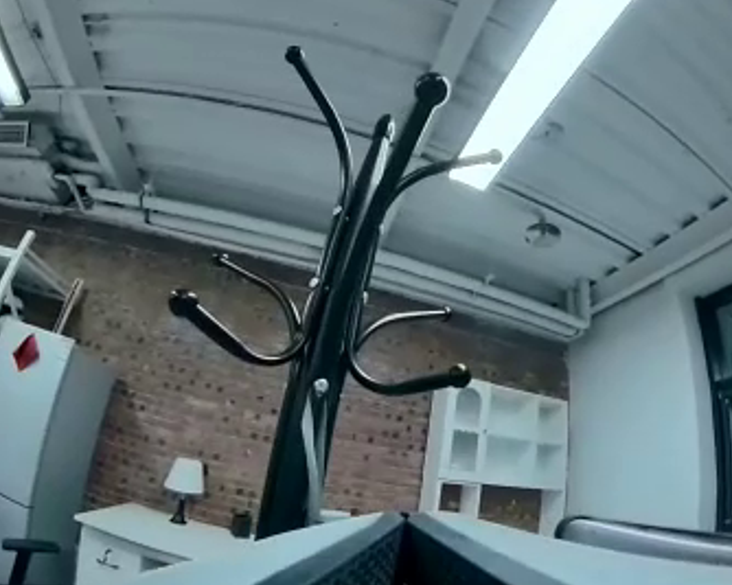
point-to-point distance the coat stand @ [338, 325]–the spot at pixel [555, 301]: 2.94 m
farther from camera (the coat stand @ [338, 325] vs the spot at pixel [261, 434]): the spot at pixel [261, 434]
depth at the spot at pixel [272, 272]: 2.42 m
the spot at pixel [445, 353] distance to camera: 2.35 m
